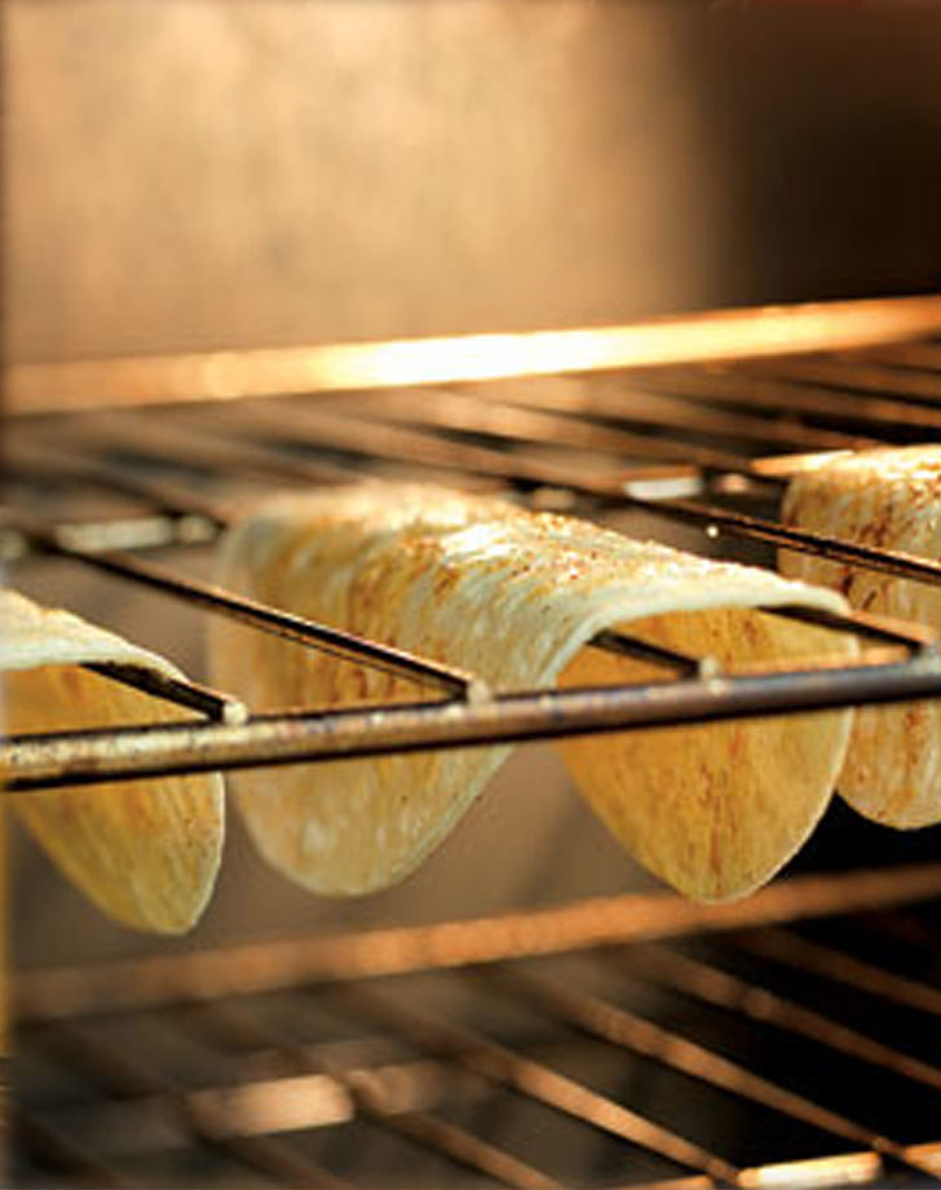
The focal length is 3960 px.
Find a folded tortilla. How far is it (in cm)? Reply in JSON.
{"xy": [516, 642], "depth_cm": 75.7}
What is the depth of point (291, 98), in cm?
111.3
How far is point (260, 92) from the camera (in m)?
1.109
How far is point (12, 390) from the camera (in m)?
1.090
